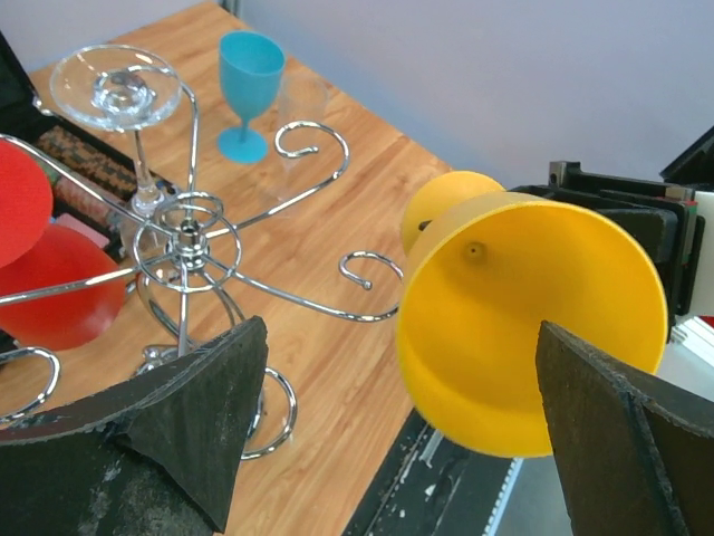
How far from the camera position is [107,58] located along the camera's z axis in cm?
30.7

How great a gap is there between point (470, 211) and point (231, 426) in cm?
8.7

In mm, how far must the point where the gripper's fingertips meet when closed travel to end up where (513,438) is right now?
54

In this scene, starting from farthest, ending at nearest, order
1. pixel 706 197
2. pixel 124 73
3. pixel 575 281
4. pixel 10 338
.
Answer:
pixel 10 338 → pixel 124 73 → pixel 706 197 → pixel 575 281

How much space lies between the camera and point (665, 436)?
0.235ft

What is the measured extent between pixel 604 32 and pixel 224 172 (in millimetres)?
565

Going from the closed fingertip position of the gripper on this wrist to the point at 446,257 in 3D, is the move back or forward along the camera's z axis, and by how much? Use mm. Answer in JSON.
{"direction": "forward", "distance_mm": 39}

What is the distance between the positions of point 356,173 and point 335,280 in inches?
8.30

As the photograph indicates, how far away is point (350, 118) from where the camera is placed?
0.864 m

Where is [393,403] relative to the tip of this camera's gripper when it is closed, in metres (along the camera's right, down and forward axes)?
(0.033, 0.152, 0.456)

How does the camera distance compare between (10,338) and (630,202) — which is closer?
(630,202)

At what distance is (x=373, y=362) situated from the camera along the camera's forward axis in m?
0.628

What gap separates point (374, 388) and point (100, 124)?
0.432 metres

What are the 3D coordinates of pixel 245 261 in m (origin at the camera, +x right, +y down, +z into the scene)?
(-0.145, -0.008, 0.657)

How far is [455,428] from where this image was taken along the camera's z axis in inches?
6.01

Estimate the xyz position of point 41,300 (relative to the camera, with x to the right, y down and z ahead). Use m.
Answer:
(-0.193, 0.020, 0.315)

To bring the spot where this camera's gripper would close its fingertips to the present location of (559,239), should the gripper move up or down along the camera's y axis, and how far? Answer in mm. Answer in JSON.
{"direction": "up", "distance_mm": 28}

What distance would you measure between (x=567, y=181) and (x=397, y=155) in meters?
0.597

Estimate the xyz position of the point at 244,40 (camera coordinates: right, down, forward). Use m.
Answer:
(-0.144, -0.295, 0.643)

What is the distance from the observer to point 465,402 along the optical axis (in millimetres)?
163

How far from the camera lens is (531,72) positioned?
71.3 centimetres

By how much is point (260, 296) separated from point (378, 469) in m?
0.259

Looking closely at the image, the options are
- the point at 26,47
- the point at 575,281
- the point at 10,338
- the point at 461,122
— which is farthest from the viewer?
the point at 461,122

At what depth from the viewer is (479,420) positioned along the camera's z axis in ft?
0.518

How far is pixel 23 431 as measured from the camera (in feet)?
0.230

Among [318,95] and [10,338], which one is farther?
[318,95]
